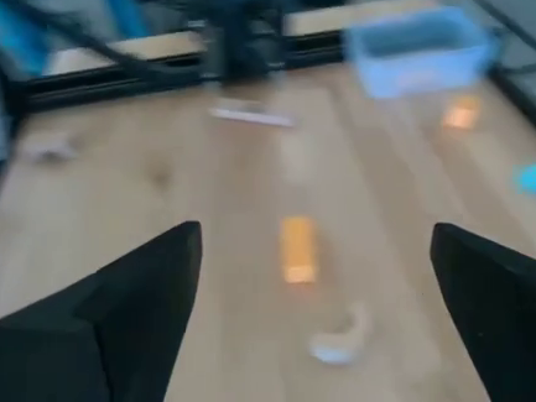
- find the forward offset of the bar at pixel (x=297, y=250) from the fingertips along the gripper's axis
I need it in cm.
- 25.9 centimetres
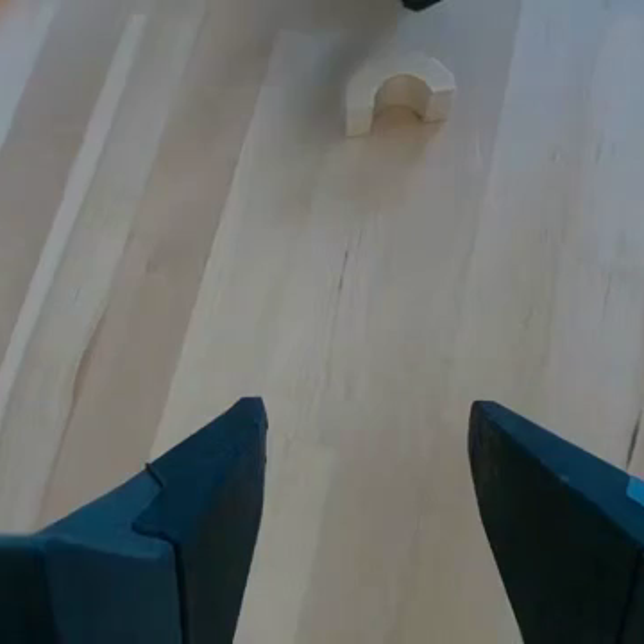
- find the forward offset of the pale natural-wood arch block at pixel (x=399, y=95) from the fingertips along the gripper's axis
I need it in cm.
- 26.0 centimetres
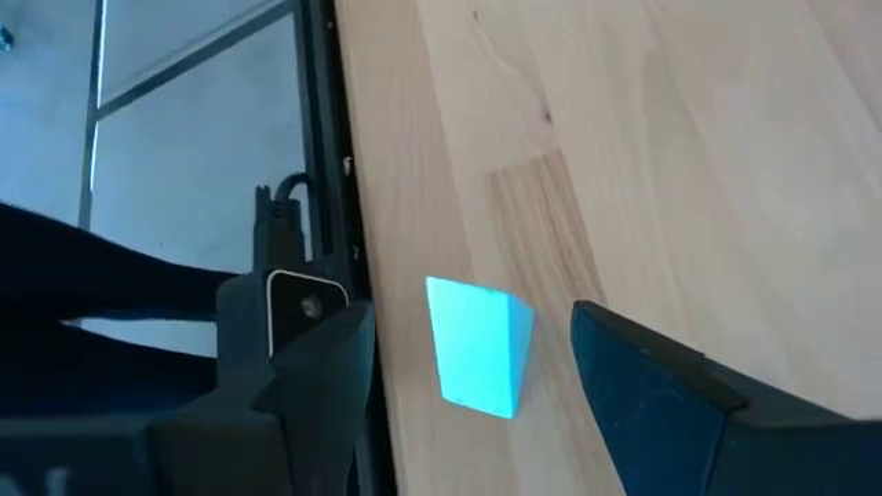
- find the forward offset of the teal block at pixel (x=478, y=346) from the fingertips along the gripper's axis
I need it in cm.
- 3.7 centimetres
